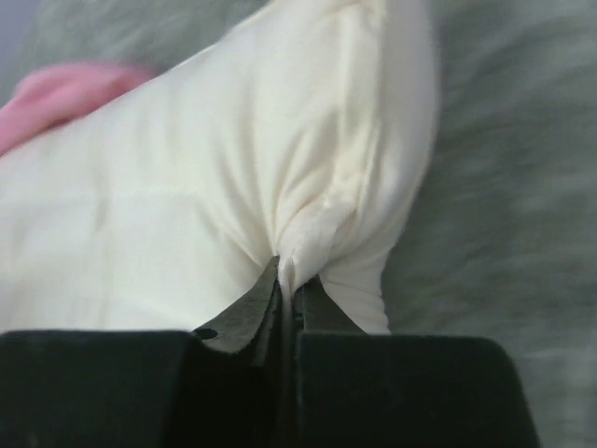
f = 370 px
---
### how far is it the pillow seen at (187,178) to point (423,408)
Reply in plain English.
From the pillow seen at (187,178) to point (423,408) it is 220 millimeters.

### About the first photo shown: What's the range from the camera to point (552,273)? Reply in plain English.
From where the picture was taken, point (552,273) is about 164 millimeters away.

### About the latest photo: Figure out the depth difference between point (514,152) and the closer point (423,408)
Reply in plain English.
The front-to-back separation from point (423,408) back to point (514,152) is 142 millimeters.

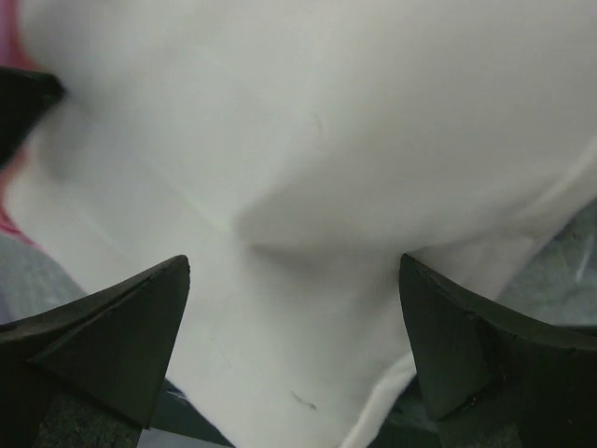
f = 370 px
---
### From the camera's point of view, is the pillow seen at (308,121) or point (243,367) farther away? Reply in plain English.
From the camera's viewpoint, the farther of point (243,367) and the pillow seen at (308,121) is point (243,367).

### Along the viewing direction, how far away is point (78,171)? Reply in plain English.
In this image, the depth of point (78,171) is roughly 239 millimeters.

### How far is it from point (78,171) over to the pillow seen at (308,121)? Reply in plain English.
The Euclidean distance from point (78,171) to the pillow seen at (308,121) measures 171 millimeters.

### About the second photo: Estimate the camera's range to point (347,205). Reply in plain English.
Measured from the camera, point (347,205) is 159 millimeters away.

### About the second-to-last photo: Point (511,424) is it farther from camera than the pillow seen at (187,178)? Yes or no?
no

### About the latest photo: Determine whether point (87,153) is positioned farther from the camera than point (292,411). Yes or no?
yes

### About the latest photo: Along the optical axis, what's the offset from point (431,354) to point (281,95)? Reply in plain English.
Relative to point (431,354), point (281,95) is further back by 55 millimeters.

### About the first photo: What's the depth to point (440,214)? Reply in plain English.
Measured from the camera, point (440,214) is 193 millimeters away.

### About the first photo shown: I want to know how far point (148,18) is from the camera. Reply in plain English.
The range from the camera to point (148,18) is 354 millimeters.

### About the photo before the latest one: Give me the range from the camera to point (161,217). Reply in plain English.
The distance from the camera to point (161,217) is 244 millimeters.

